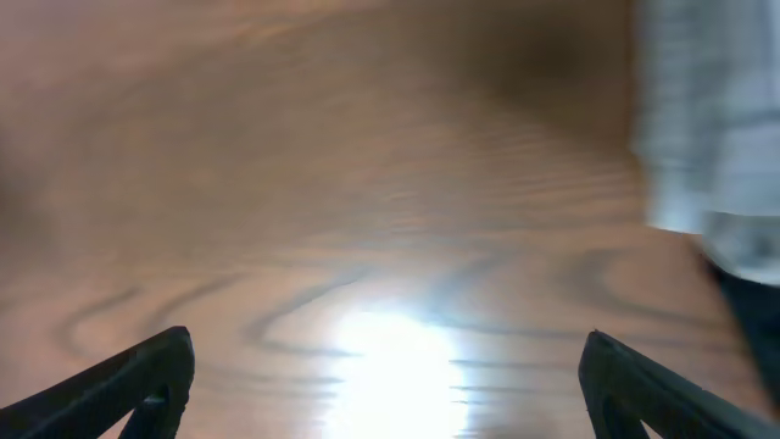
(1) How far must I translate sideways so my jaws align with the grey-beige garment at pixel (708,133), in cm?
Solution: Right 15.8 cm.
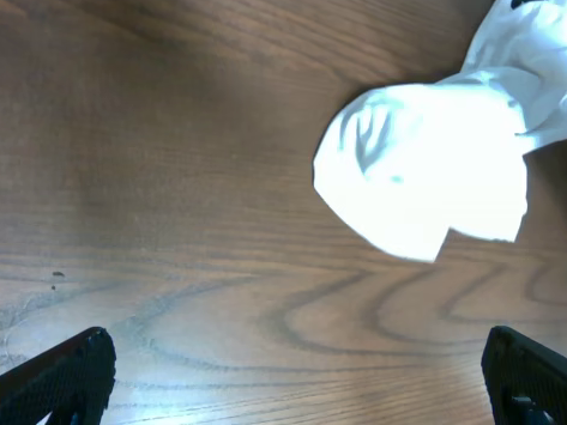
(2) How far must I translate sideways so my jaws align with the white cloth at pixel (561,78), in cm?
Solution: Right 25.0 cm.
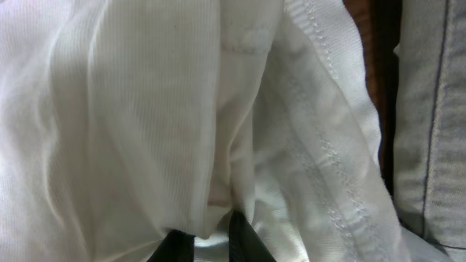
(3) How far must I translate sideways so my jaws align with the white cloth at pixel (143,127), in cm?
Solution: Left 2.0 cm.
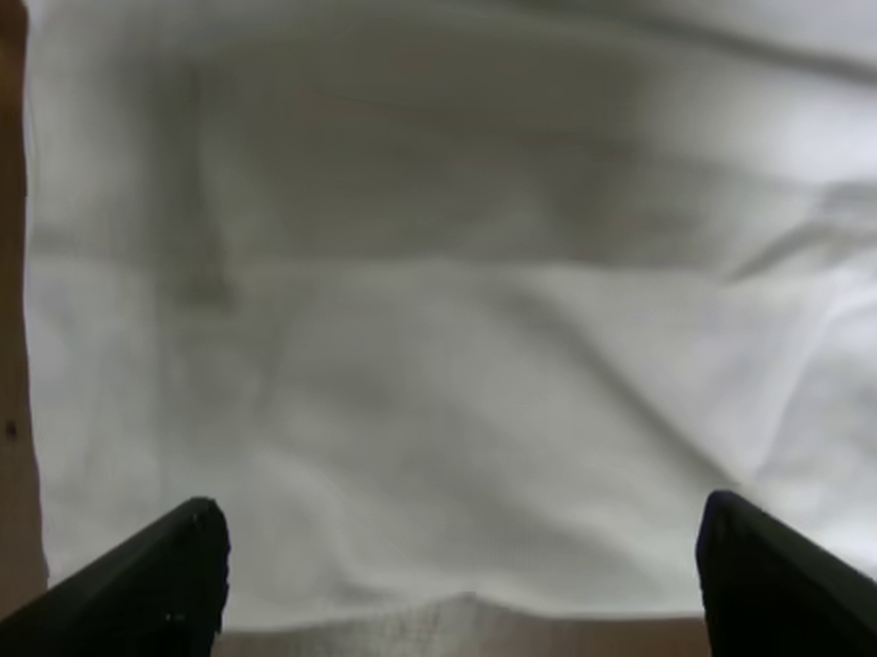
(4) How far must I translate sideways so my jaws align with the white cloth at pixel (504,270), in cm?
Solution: Right 1.3 cm.
